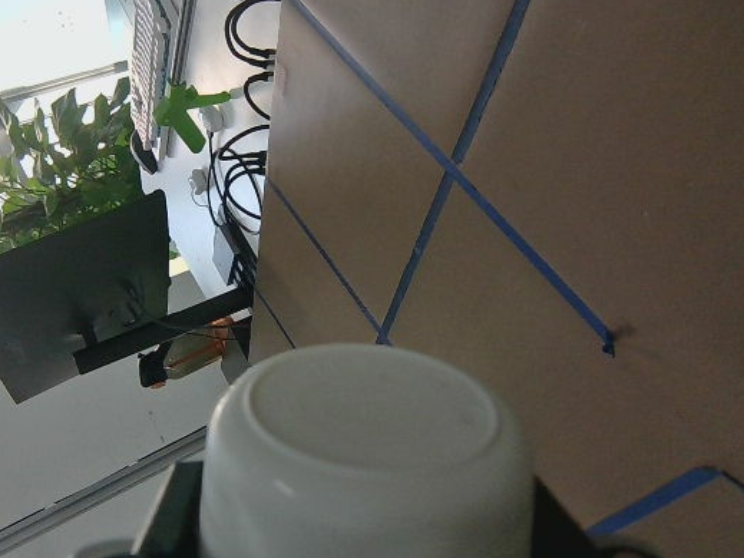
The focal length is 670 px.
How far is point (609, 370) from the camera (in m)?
0.414
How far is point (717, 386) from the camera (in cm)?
35.0
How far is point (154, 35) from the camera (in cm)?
108.1
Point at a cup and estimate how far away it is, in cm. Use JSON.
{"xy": [367, 471], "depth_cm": 11.1}
